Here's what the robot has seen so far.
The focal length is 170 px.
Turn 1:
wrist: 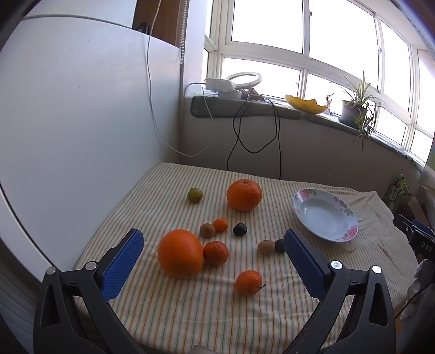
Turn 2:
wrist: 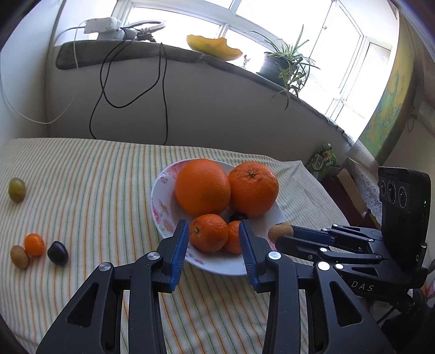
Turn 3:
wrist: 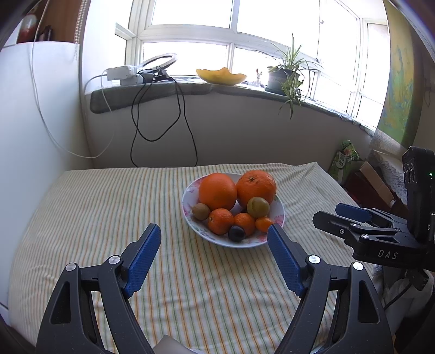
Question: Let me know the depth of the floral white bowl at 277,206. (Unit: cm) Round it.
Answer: 28 cm

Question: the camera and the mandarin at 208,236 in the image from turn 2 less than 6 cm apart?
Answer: no

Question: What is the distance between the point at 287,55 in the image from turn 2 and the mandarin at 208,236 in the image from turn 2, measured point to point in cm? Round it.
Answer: 64 cm

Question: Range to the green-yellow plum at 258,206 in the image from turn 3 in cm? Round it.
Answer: 24 cm

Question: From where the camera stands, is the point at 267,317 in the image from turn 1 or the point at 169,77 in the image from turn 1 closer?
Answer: the point at 267,317 in the image from turn 1

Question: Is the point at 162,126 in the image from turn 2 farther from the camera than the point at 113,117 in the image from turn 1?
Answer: yes

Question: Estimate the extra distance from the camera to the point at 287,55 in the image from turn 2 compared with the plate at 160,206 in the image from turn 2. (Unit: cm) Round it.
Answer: 27 cm

